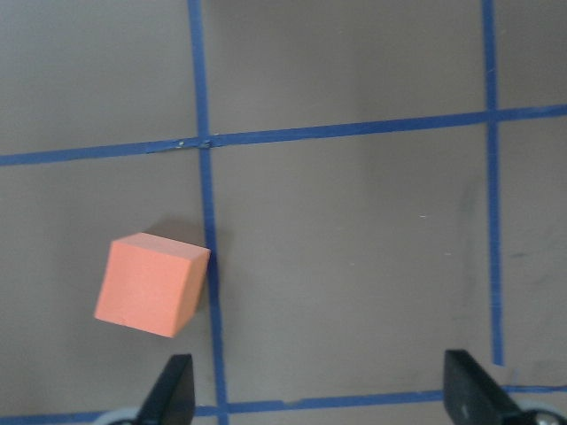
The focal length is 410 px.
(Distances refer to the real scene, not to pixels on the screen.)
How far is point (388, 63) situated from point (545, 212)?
182 mm

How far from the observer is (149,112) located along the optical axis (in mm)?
351

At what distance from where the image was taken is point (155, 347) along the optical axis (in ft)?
1.200

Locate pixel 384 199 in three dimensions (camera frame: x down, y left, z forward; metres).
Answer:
(-0.012, -0.085, 0.350)

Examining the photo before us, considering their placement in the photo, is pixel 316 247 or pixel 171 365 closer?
pixel 171 365

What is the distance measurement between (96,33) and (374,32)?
234 mm

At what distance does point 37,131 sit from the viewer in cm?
35.6

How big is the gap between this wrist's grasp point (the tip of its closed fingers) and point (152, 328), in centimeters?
18.1

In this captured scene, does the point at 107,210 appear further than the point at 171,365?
Yes

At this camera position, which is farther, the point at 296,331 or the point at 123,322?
the point at 296,331

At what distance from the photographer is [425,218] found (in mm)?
349

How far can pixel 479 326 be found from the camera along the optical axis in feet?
1.163

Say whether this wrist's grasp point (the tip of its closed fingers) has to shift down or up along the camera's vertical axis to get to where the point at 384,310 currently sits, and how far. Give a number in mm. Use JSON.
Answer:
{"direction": "down", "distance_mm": 26}

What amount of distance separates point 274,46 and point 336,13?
0.189 feet

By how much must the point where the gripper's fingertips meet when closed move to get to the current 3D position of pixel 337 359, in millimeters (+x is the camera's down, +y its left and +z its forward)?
(70, -34, 200)

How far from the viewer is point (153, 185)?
0.356 metres

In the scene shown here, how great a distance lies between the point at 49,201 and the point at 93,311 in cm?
10.4

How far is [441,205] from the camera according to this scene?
34.8 centimetres

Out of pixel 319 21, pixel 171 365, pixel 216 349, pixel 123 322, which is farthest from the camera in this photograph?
pixel 216 349

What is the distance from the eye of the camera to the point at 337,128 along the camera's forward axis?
0.346 meters

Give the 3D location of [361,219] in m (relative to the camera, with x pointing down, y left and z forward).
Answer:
(0.004, -0.066, 0.351)

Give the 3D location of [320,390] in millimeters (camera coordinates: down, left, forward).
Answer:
(156, -31, 363)

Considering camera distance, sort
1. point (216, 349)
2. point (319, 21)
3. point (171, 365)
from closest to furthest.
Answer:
point (171, 365)
point (319, 21)
point (216, 349)

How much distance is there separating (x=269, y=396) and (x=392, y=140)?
247mm

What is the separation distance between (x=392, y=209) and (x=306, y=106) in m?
0.113

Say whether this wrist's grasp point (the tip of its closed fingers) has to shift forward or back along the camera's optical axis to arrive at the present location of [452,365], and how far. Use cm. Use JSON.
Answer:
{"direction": "back", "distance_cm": 2.3}

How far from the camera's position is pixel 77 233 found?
1.185 feet
